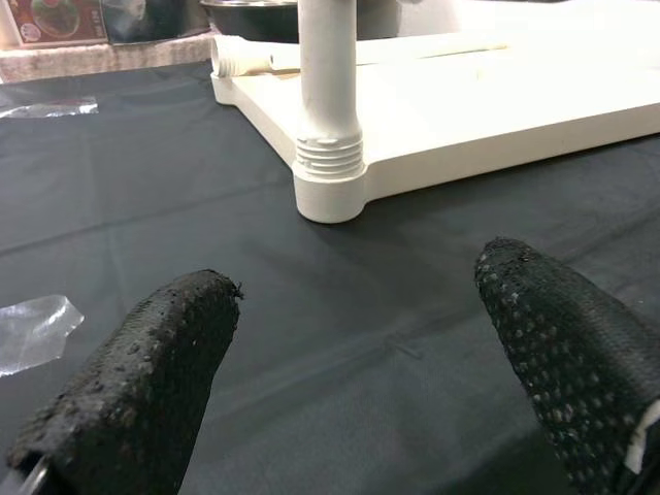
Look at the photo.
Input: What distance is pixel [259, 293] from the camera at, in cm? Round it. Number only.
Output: 24
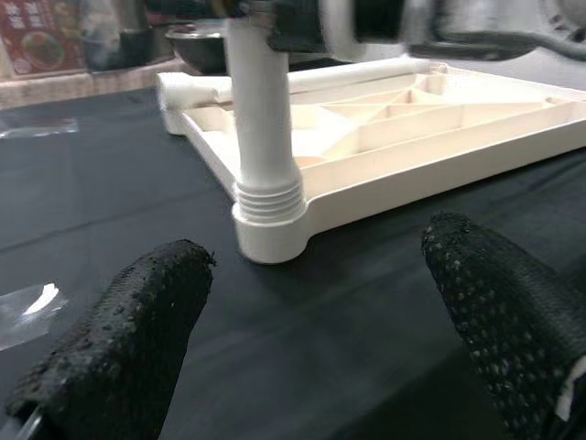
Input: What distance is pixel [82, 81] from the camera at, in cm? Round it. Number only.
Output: 102
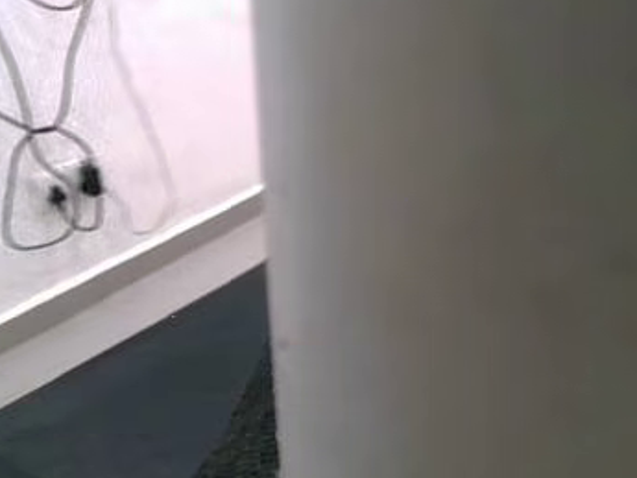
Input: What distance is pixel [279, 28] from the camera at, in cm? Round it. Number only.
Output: 5
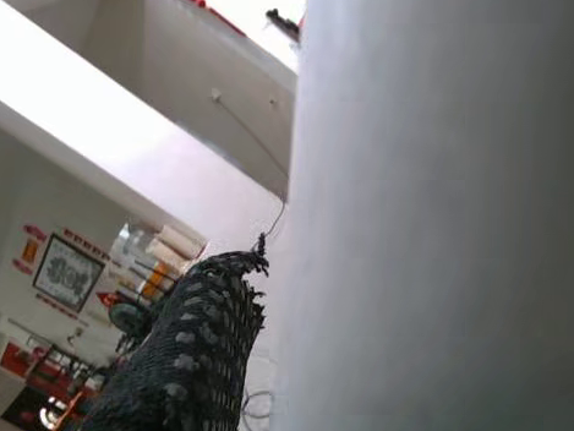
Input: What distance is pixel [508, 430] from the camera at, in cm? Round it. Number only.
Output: 5
